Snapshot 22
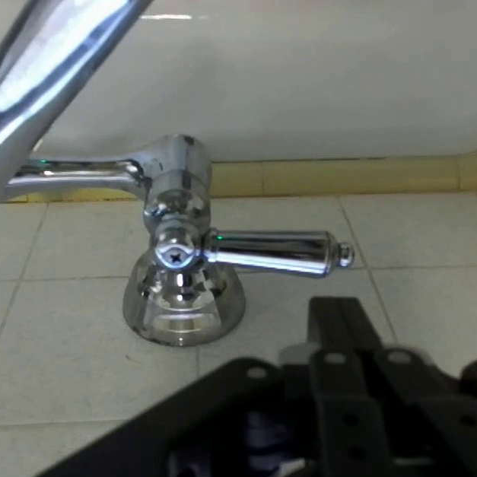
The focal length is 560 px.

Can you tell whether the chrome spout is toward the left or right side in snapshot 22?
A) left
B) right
A
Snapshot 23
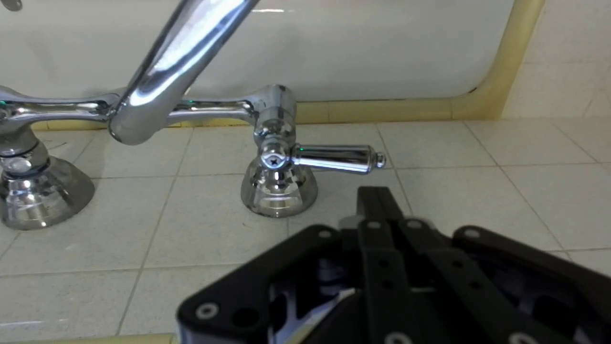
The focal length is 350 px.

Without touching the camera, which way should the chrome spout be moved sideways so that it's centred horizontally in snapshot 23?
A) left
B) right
B
